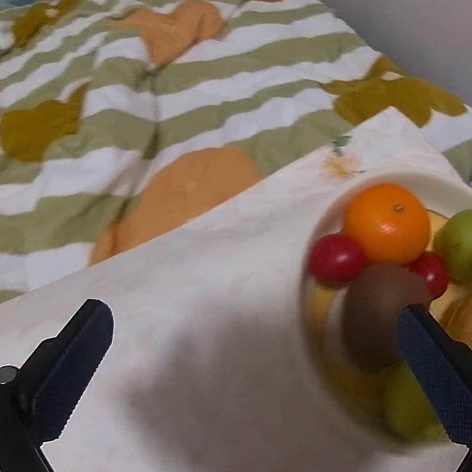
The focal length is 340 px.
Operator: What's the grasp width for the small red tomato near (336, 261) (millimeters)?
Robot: around 31 millimeters
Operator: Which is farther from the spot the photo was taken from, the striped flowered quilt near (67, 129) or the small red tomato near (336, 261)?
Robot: the striped flowered quilt
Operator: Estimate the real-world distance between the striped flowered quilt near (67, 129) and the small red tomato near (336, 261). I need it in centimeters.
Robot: around 44.9 centimeters
